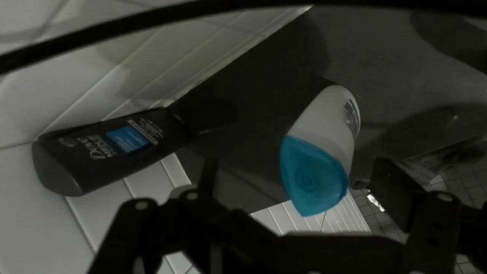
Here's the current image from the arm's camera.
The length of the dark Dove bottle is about 0.197 meters.
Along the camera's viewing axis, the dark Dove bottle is 0.324 meters out.
